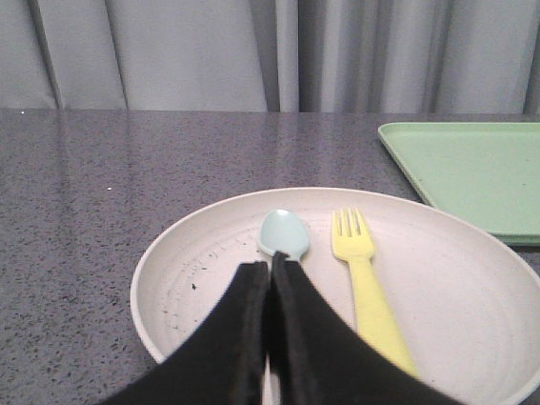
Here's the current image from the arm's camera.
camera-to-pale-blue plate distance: No pale-blue plate in view
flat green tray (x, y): [496, 176]
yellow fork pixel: [368, 296]
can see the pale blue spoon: Yes
